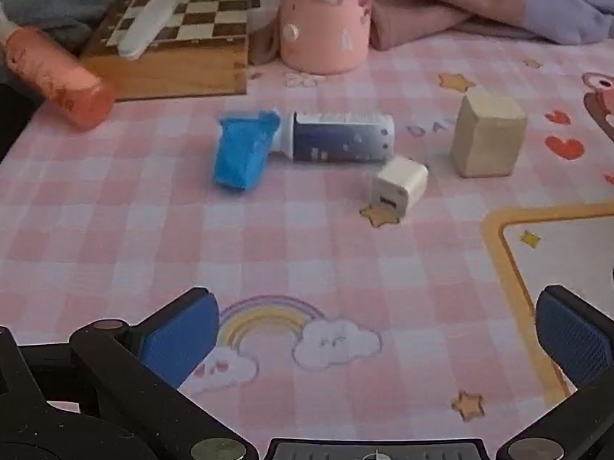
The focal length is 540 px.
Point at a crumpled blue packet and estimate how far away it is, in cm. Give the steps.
Pixel: (243, 150)
Endpoints: (240, 192), (251, 113)
Size in the image = sqrt((251 - 240)^2 + (192 - 113)^2) = 80 px
True size: about 5.1 cm
Depth = focal length * true size / size in the image = 540 * 5.1 / 80 = 34.4 cm
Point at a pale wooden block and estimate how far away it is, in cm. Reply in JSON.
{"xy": [486, 134], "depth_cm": 36.3}
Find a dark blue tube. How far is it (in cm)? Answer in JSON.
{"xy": [341, 138], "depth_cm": 36.8}
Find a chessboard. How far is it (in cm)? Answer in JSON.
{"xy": [180, 18], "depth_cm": 46.4}
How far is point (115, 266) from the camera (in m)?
0.286
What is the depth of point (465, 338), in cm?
27.1
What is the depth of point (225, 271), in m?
0.294
